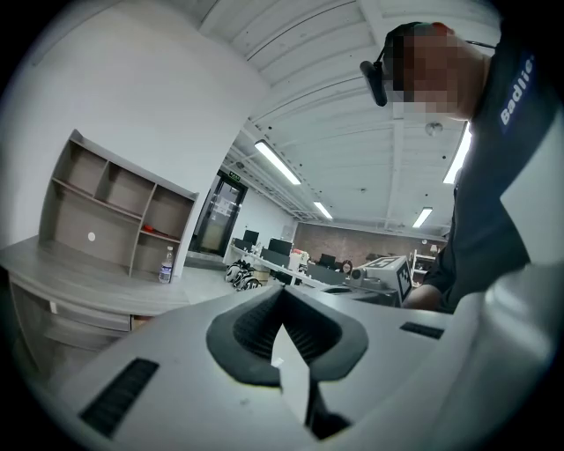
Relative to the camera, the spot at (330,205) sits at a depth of 4.16 metres.
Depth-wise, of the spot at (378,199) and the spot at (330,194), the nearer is the spot at (378,199).
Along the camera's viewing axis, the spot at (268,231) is 4.97 metres out.
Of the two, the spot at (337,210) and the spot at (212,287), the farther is the spot at (337,210).
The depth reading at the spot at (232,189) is 3.94 metres.
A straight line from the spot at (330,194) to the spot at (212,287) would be 3.59 metres long.
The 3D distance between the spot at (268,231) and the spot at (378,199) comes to 3.70 metres.
